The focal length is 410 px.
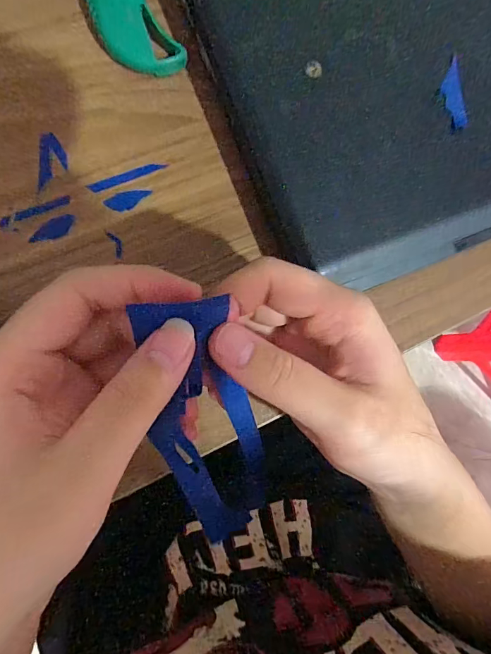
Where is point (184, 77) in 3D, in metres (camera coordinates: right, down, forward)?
(-0.038, -0.155, 0.254)

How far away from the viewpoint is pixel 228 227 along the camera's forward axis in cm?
25.1

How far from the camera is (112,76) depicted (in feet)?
0.816

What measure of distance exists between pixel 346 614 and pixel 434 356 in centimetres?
98.3

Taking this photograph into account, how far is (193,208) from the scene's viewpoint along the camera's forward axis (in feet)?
0.814

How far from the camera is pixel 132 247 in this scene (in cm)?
25.0

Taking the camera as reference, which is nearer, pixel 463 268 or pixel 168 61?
pixel 168 61

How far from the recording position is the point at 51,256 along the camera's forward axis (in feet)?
0.770

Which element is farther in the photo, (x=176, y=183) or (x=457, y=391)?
(x=457, y=391)

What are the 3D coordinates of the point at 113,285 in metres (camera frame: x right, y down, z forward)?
(-0.045, -0.014, 0.137)

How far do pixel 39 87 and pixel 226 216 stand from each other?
0.132 metres

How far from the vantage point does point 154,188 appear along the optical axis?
0.245 m

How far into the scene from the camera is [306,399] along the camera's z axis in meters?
0.141

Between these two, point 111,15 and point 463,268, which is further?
point 463,268

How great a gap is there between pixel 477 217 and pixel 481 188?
1.8cm

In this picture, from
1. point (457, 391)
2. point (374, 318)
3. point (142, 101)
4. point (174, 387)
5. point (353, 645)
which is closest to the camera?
point (174, 387)

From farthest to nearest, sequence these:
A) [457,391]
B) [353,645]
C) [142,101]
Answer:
[457,391] → [142,101] → [353,645]

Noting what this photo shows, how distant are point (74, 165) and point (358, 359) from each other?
198 millimetres

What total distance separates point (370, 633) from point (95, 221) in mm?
285

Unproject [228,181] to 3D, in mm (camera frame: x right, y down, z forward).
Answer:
(-10, -90, 252)

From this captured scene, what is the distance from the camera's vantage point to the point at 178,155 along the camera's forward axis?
24.9 cm

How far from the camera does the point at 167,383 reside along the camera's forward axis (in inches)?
4.95

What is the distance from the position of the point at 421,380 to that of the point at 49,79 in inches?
43.89
